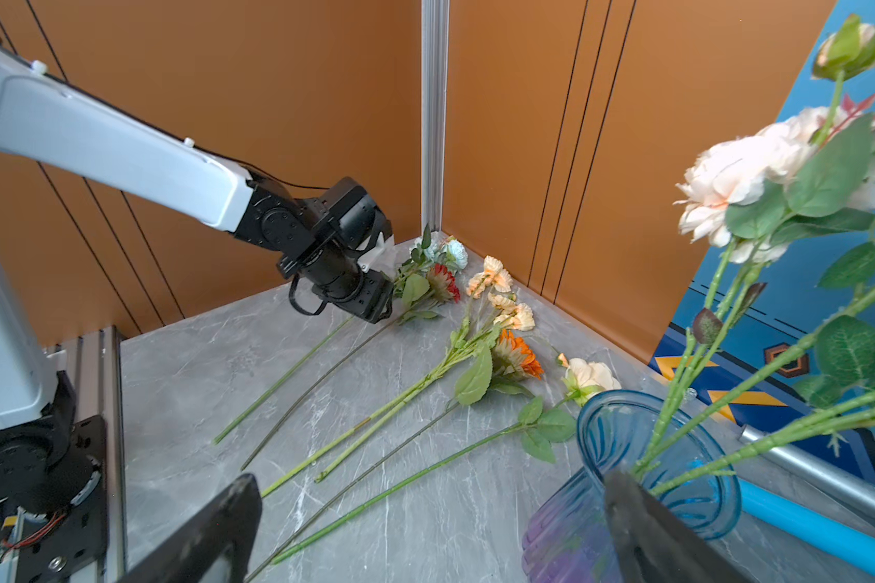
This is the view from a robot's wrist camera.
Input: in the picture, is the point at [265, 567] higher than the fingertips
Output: No.
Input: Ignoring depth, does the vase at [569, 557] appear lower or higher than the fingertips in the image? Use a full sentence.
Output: The vase at [569, 557] is lower in the image.
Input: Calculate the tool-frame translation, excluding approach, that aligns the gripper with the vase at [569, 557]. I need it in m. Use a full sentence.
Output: The alignment correction needed for the vase at [569, 557] in the tool frame is 0.11 meters to the right and 0.23 meters down.
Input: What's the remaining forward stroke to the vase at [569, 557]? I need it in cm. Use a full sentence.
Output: The forward distance from the fingertips along the gripper's pointing direction to the vase at [569, 557] is 11 centimeters.
